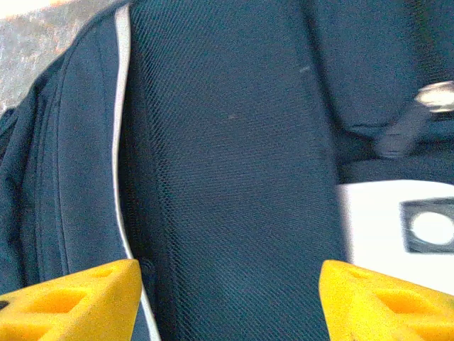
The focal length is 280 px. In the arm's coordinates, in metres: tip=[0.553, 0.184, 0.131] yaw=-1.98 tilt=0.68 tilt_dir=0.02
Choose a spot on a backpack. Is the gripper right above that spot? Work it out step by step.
Backpack: at (203, 140)
Spot straight below the gripper: (261, 252)
Error right in the image ≈ -0.028 m
Error up in the image ≈ 0.058 m
Image right, in the arm's axes = (cos(yaw), sin(yaw)) = (cos(-1.98), sin(-1.98)) = (-0.398, -0.917)
Image up, in the arm's axes = (-sin(yaw), cos(yaw)) = (0.917, -0.398)
Move = error right × image right + error up × image up = -0.028 × (-0.398, -0.917) + 0.058 × (0.917, -0.398) = (0.064, 0.003) m
New position = tip + move = (0.553, 0.184) + (0.064, 0.003) = (0.617, 0.187) m
Length of the move = √(0.064² + 0.003²) = 0.064 m
Lined up (within 0.02 m)? 0.064 ≥ 0.02, so no
